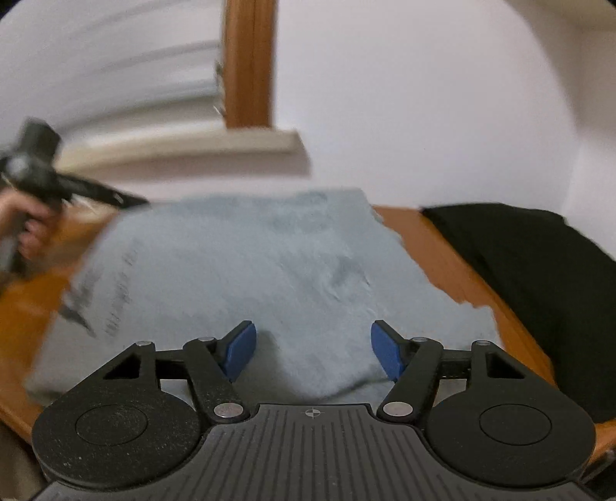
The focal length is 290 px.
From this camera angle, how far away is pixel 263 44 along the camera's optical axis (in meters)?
0.320

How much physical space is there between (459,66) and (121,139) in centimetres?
61.8

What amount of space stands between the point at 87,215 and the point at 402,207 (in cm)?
53.1

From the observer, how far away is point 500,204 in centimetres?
43.8

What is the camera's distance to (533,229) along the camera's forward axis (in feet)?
1.147

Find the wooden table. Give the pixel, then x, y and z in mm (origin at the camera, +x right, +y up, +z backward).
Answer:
[435, 246], at (148, 18, -337)

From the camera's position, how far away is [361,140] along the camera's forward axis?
1.354 feet

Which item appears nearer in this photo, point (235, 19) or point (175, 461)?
point (175, 461)

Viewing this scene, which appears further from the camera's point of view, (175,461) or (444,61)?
(444,61)

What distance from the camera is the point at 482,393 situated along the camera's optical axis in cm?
5.7

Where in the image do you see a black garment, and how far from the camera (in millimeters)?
[531, 278], 236 millimeters

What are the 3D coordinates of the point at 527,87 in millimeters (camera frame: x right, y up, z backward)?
(412, 338, -373)

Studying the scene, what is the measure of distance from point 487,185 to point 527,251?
0.230 m

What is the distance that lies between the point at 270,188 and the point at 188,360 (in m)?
0.371

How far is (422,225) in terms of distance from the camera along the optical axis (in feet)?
1.296

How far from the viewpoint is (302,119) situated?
38.4cm

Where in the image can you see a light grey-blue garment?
[250, 269]

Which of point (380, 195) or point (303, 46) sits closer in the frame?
point (303, 46)

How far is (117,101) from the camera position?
390 millimetres

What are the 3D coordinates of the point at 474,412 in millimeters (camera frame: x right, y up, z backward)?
(36, -34, -51)
